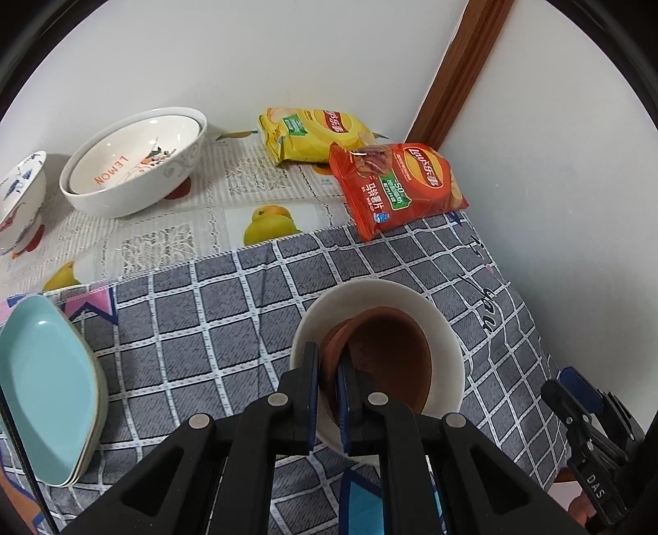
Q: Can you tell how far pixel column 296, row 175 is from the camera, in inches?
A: 12.0 inches.
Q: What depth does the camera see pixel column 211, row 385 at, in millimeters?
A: 164 millimeters.
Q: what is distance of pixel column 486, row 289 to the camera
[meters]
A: 0.268 meters from the camera.
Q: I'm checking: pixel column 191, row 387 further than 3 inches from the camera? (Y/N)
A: Y
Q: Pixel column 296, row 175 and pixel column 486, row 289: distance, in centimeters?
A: About 28.2 centimeters, straight-line.
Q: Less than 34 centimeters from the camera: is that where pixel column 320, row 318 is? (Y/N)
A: Y
